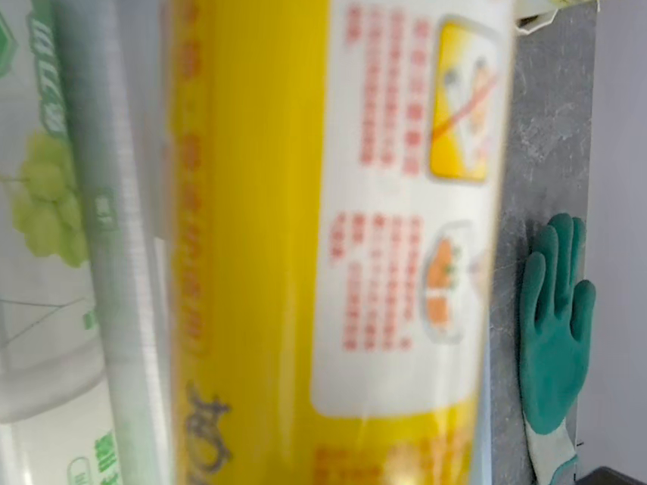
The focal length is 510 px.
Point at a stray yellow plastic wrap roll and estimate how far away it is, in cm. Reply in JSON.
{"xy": [338, 51], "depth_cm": 5.1}
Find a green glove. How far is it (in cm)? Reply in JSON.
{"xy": [555, 312], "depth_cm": 43.2}
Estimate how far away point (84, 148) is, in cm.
15.5
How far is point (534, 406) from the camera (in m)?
0.44
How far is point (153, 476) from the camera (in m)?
0.17
